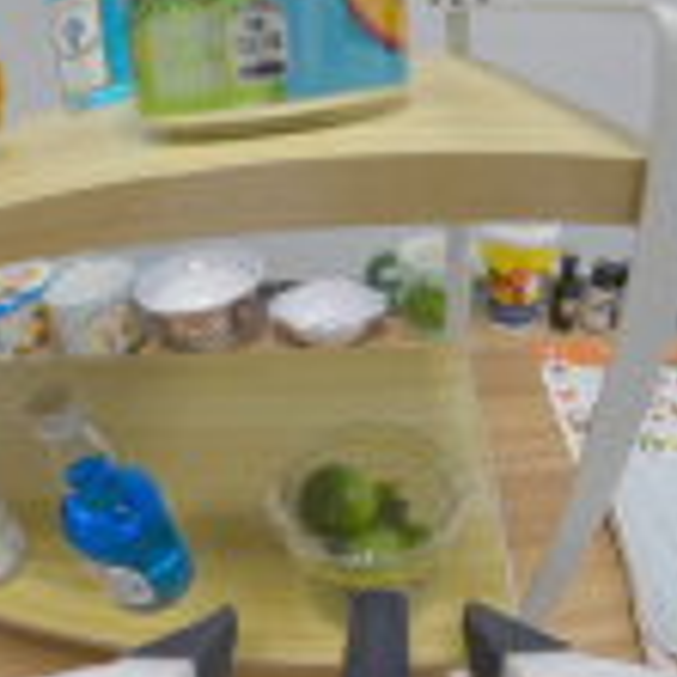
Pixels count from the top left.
The point at [320, 259] to the point at [344, 564], how far, in millimeters? No need to be exact. -> ~1994mm
From the viewpoint of this shot, is the point at [344, 564] under 200mm away? True or false? -> True
Find the depth of the point at [94, 497]. [millimeters] No need to be exact. -> About 156mm.
What's the camera's distance to the point at [497, 564], in millimeters? No need to be exact. -> Estimated at 194mm.
Depth of the point at [9, 320] from the viewer, in millimeters? No need to be exact. -> It's 551mm away.
